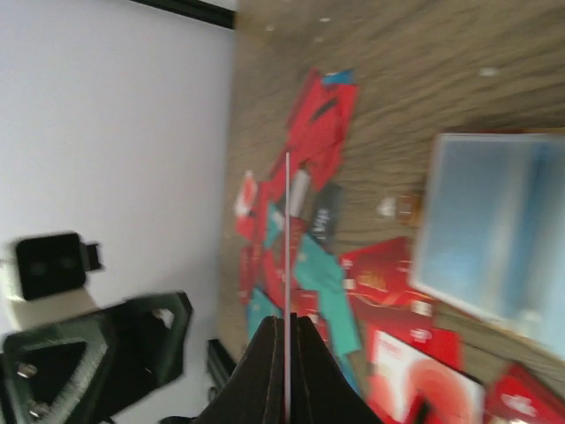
Input: which one is more distant the point at 116,26 or the point at 344,73
Output: the point at 116,26
Input: delta depth the point at 90,309 vs the point at 540,284? In m, please. Round it.
Output: roughly 0.08 metres
Input: Please give distance of the point at 116,26 from the point at 374,149. In m, please. Round it.
Output: roughly 0.66 metres
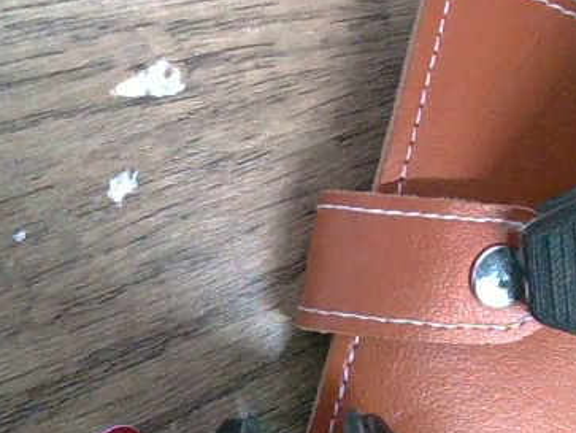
Input: Please give distance of the point at 467,210 from the point at 42,360. In m, please. Round it.
Output: roughly 0.06 metres
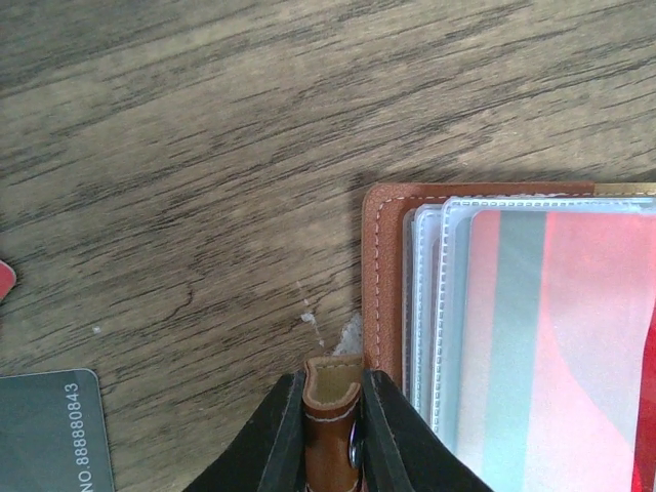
Input: Please give distance of the point at 268,411 from the point at 164,377. In m, please. Round it.
Output: roughly 0.04 metres
